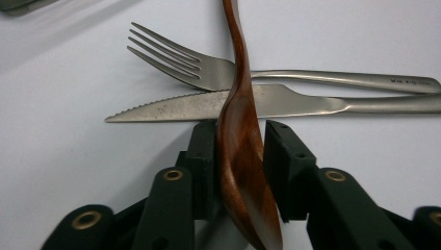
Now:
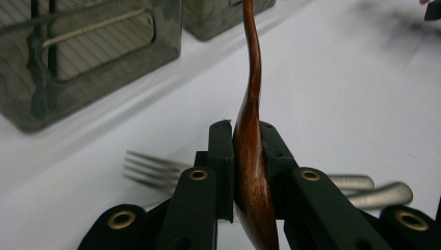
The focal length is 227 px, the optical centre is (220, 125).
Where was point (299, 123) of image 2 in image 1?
[346, 18]
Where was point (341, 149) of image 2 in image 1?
[400, 49]
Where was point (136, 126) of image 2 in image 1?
[144, 13]
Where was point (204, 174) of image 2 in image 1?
on the gripper
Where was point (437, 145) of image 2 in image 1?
out of view
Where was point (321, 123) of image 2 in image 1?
[375, 19]
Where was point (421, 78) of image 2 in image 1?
out of view
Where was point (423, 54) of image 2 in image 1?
out of view
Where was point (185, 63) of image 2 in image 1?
out of view
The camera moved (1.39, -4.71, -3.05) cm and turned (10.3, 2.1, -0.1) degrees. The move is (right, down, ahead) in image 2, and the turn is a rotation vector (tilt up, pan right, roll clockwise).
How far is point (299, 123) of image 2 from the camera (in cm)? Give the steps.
Match in image 1: (346, 18)
Lens distortion: small
With the camera's turn undone = (346, 18) rotated by (-10.3, -2.1, 0.1) degrees = (328, 66)
Disparity in y = 66 - 123 = -57 px
Pixels from centre = 66 - 125 = -59 px
Depth = (focal length * move down - pixels from centre * move ahead) / disparity = (227 * (-4.71) - (-59) * (-3.05)) / (-57) = (-1069.17 - 179.95) / (-57) = -1249.12 / (-57) = 21.9 cm
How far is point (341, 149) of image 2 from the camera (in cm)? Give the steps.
Match in image 1: (400, 49)
Lens distortion: small
With the camera's turn undone = (400, 49) rotated by (-10.3, -2.1, 0.1) degrees = (380, 94)
Disparity in y = 94 - 149 = -55 px
Pixels from centre = 94 - 125 = -31 px
Depth = (focal length * move down - pixels from centre * move ahead) / disparity = (227 * (-4.71) - (-31) * (-3.05)) / (-55) = (-1069.17 - 94.55) / (-55) = -1163.72 / (-55) = 21.2 cm
